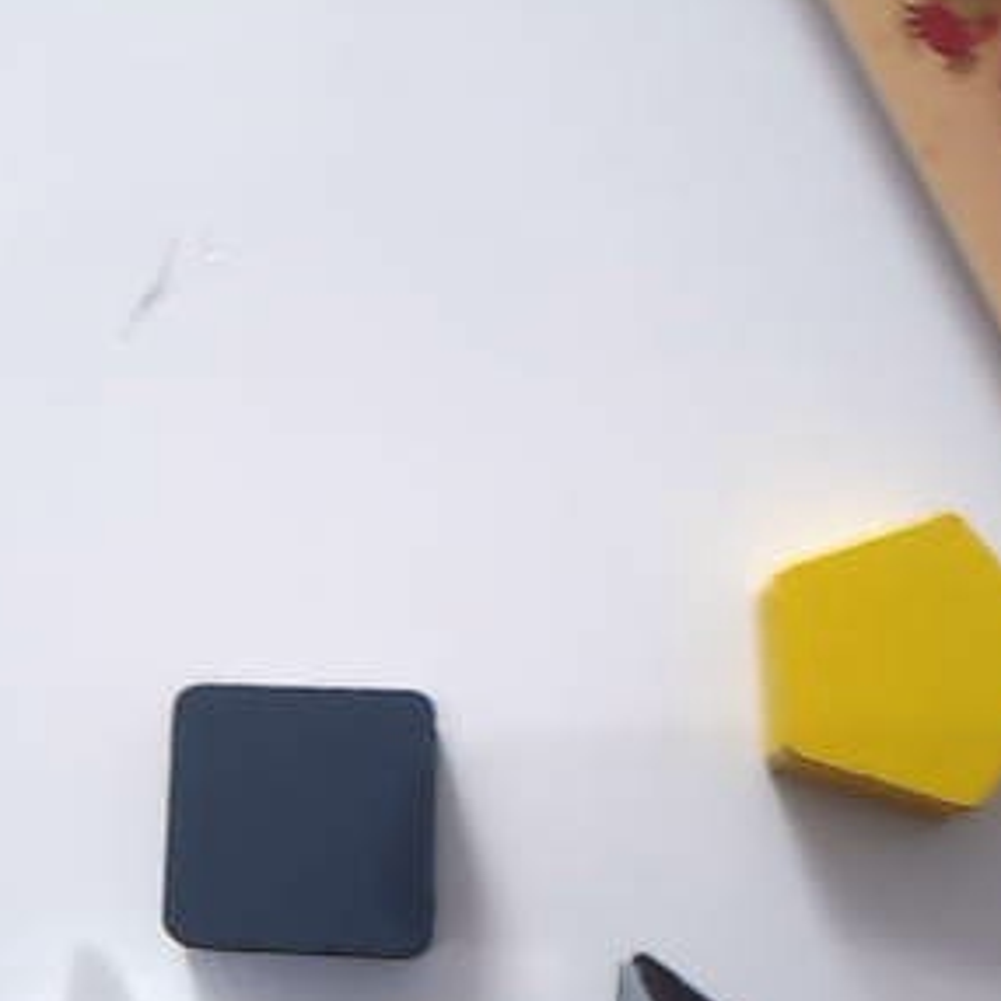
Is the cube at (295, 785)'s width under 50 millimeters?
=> Yes
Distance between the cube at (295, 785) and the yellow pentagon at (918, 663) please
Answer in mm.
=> 74 millimeters
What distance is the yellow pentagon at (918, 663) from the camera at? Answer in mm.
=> 187 millimeters
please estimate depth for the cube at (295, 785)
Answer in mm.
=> 191 millimeters
